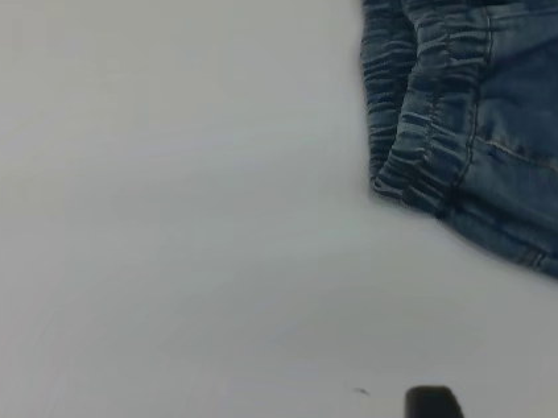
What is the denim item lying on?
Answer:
A plain white surface.
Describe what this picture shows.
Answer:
A blue denim garment with a gathered elastic edge lies on a plain white surface, with a small dark object at the bottom edge of the view.
If I drew a straight line from the point at pixel <424, 92> to the point at pixel <132, 224>, how long would it be? In centimetres, please. Leave out the unit.
Answer:
18.6
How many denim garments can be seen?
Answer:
There is one denim garment.
Please tell me the depth of the point at pixel <132, 224> as seen from the camera. In centimetres, please. Leave out the unit.
Answer:
47.2
Let me know the depth of the point at <16, 25>. In centimetres, please. Leave out the unit.
Answer:
57.3
From this vantage point, how far off is the point at pixel <424, 92>? In centimetres, please. Leave out the unit.
Answer:
47.5
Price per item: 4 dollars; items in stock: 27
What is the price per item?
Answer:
The price per item is 4 dollars.
